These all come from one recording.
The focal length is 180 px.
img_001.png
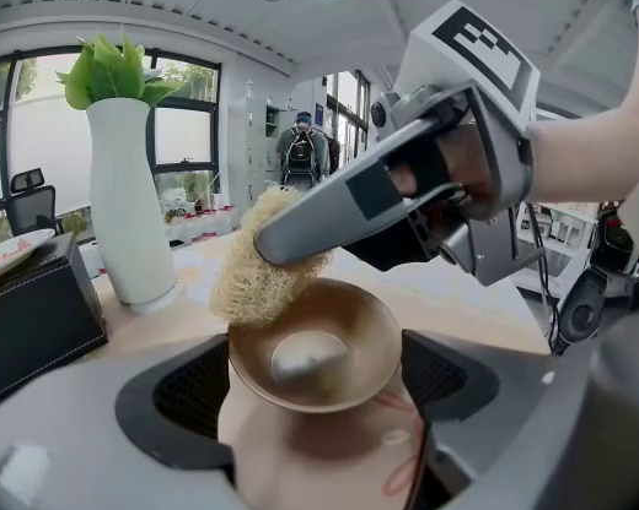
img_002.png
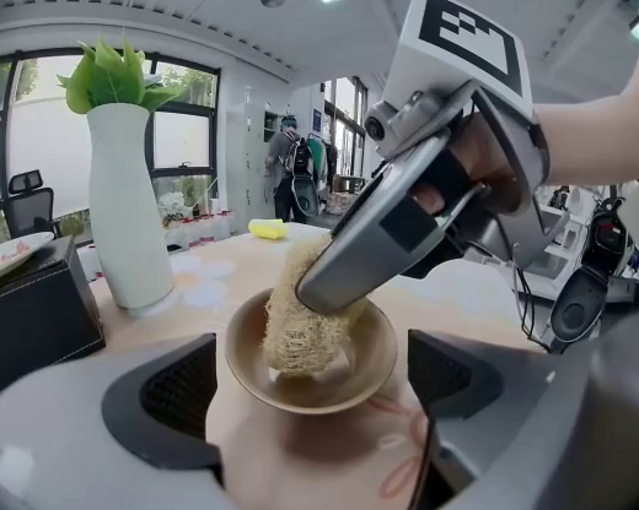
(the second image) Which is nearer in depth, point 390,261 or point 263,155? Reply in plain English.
Point 390,261, I think.

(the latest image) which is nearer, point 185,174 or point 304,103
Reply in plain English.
Point 185,174 is closest.

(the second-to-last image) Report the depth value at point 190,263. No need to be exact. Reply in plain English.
28 cm.

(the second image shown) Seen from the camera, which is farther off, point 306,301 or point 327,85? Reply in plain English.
Point 327,85, it's more distant.

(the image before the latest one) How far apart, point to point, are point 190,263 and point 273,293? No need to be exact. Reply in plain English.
That's roughly 24 cm.

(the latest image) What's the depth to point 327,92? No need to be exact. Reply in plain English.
Somewhere near 379 cm.

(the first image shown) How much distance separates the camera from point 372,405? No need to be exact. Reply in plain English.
About 11 cm.

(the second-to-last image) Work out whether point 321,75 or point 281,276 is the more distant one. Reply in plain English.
Point 321,75 sits farther back.

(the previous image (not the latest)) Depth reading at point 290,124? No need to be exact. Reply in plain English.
It's roughly 220 cm from the lens.

